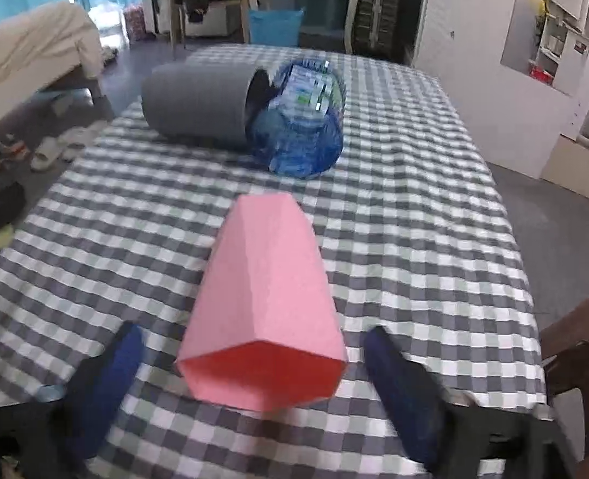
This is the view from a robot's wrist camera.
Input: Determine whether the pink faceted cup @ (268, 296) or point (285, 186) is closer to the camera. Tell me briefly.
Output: The pink faceted cup @ (268, 296) sits closer.
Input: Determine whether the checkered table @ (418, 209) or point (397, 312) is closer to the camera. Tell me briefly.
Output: Point (397, 312) sits closer.
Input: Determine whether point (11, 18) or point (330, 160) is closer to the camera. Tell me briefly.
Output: Point (330, 160) sits closer.
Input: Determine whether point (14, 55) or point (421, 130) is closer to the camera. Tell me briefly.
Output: Point (421, 130) sits closer.
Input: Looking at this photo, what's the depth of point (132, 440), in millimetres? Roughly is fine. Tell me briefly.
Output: That's 126 millimetres.
